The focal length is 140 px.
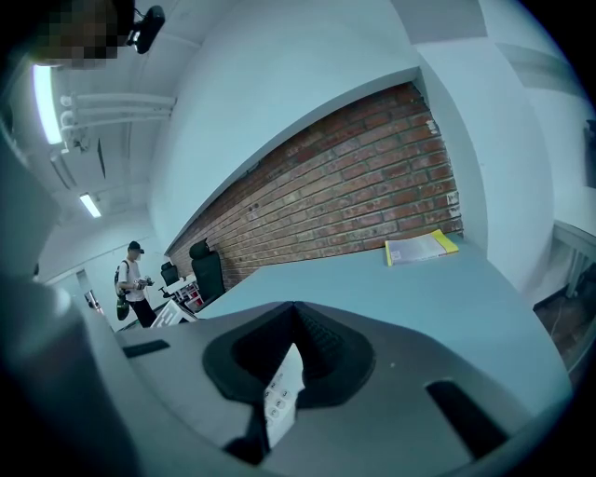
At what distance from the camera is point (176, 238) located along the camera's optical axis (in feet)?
6.469

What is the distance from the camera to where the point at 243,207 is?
3.293 feet

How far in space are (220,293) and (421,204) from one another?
1.610 meters

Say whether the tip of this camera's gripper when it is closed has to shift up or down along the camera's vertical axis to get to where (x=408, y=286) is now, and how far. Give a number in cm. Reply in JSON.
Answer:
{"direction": "down", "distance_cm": 9.3}

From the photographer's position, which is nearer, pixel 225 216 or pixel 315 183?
pixel 315 183

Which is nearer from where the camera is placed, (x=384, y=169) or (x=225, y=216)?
(x=384, y=169)

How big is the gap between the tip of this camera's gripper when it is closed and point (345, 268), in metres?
0.531

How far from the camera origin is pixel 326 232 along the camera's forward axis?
2.439ft

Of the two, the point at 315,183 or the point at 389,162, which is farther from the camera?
the point at 315,183

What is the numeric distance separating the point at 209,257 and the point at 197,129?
115.4cm

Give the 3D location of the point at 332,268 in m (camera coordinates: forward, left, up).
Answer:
(0.627, -0.169, -0.156)

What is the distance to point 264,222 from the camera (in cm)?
94.6

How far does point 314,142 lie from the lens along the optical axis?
0.618 meters

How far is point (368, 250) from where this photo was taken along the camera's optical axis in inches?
25.90

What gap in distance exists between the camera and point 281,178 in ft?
2.538

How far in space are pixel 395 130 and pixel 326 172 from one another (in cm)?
36.4

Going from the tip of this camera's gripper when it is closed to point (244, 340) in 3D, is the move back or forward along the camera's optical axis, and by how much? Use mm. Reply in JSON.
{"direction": "back", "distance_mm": 54}

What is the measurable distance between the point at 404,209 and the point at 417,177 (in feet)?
0.482

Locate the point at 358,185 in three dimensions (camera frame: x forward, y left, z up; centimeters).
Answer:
(59.2, -28.2, 22.5)

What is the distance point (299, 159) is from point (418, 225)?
659 millimetres

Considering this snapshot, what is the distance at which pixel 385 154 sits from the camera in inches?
19.30

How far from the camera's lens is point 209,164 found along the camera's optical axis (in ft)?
2.851

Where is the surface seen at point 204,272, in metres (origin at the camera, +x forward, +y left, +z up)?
(1.268, 0.944, -0.386)

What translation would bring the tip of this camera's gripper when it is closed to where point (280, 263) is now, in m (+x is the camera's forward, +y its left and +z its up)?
(0.883, 0.105, -0.149)

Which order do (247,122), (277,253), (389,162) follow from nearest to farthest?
(389,162) → (247,122) → (277,253)

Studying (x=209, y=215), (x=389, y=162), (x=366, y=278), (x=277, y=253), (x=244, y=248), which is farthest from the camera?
(x=209, y=215)

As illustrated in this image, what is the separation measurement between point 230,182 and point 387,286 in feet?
3.427
